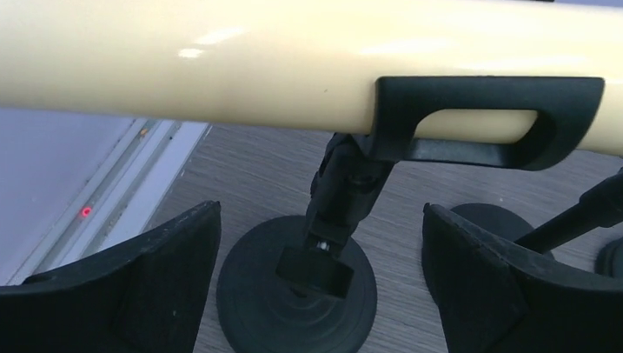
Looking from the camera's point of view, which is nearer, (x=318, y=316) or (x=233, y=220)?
(x=318, y=316)

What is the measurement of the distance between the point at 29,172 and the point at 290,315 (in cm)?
19.8

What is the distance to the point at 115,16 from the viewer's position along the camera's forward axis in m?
0.072

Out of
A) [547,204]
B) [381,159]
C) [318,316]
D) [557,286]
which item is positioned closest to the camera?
[557,286]

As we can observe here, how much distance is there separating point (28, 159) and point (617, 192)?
1.147 ft

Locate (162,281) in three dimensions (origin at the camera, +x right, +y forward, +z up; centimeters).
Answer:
(-3.9, 10.0, -2.7)

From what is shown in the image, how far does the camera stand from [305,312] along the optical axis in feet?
0.827

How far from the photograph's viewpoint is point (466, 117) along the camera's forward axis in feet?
0.260

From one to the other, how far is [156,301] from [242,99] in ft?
0.187

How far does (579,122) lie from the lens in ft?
0.249

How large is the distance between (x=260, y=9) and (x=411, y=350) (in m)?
0.259

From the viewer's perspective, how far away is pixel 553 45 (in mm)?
72

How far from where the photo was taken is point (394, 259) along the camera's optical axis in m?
0.298

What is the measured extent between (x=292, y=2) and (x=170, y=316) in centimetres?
8.7

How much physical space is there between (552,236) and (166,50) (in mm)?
247

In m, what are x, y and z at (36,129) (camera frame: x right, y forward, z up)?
(-0.179, 0.250, 0.031)

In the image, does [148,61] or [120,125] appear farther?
[120,125]

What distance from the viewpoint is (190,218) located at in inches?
4.96

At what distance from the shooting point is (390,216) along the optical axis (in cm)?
31.6

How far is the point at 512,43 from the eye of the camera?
0.072 metres

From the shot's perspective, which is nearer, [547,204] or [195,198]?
[195,198]

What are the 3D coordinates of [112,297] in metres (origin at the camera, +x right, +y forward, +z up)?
(-0.040, 0.078, -0.024)

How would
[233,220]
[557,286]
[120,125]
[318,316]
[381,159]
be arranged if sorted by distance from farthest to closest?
1. [120,125]
2. [233,220]
3. [318,316]
4. [381,159]
5. [557,286]
